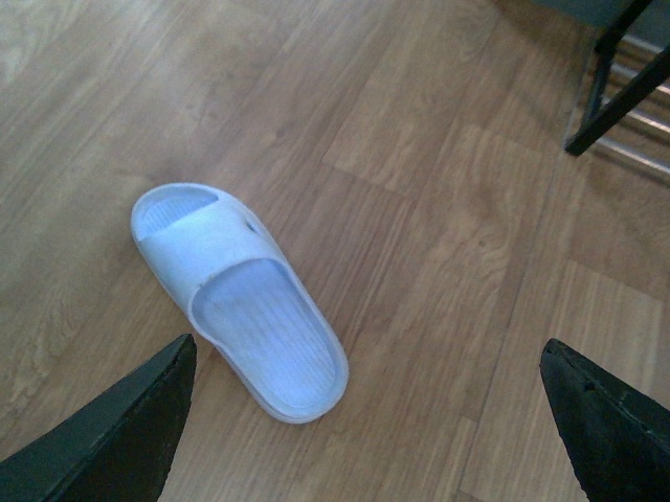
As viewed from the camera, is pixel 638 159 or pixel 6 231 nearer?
pixel 6 231

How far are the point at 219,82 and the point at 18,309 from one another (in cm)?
30.3

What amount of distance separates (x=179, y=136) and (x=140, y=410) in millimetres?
413

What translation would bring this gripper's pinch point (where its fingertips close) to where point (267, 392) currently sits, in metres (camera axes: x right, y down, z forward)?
(-0.063, 0.089, 0.237)

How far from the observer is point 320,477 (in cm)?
33.4

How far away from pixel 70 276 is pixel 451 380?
354 millimetres

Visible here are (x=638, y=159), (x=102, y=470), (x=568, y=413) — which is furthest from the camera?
(x=638, y=159)

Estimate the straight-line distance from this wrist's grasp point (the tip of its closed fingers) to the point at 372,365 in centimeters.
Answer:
28.3

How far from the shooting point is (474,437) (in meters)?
0.36

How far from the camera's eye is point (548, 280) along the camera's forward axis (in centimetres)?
42.4

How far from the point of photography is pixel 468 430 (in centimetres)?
36.2

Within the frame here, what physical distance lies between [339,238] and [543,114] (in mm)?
314

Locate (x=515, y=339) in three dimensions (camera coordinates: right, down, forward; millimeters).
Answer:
(172, 80, 396)

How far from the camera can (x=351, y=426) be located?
351 mm

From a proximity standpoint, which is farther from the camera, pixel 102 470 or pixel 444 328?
pixel 444 328

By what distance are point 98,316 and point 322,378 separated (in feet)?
0.66

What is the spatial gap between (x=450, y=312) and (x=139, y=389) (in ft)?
1.17

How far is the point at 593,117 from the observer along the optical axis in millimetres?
454

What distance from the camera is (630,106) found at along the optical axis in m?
0.42

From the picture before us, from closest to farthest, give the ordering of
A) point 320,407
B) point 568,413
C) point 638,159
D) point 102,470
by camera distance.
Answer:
point 102,470
point 568,413
point 320,407
point 638,159

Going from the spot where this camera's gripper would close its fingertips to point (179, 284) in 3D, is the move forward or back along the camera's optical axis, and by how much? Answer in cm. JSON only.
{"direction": "forward", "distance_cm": 22.9}

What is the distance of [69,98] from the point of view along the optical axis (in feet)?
1.45

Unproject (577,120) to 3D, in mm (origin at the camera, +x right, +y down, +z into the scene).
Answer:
(299, -167, 510)

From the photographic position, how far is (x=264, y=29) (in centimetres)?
50.9

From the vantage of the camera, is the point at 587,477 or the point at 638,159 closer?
the point at 587,477

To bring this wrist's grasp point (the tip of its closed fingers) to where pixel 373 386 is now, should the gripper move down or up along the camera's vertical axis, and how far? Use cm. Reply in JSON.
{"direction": "down", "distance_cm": 9.2}

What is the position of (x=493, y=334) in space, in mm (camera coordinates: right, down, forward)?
(151, 75, 396)
